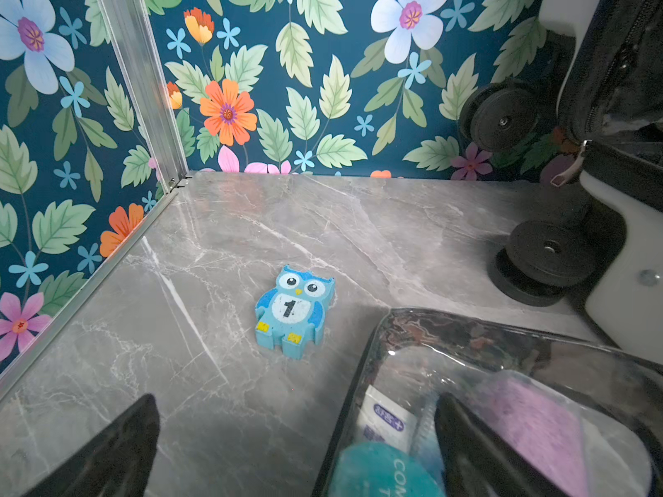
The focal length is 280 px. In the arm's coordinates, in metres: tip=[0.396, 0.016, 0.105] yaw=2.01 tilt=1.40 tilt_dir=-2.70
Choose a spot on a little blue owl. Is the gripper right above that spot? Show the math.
Little blue owl: at (291, 309)
Spot straight below the gripper: below the image
Gap right in the image ≈ -0.008 m
Gap up in the image ≈ 0.110 m
Image right, in the arm's axes = (cos(yaw), sin(yaw)) = (cos(2.01), sin(2.01)) = (-0.425, 0.905)
Image up, in the arm's axes = (-sin(yaw), cos(yaw)) = (-0.905, -0.425)
Move = gap right × image right + gap up × image up = -0.008 × (-0.425, 0.905) + 0.110 × (-0.905, -0.425) = (-0.096, -0.054) m
New position = tip + move = (0.396, 0.016) + (-0.096, -0.054) = (0.300, -0.038) m
Length of the move = √((-0.096)² + (-0.054)²) = 0.110 m
Lined up (within 0.02 m)? 0.110 ≥ 0.02, so no
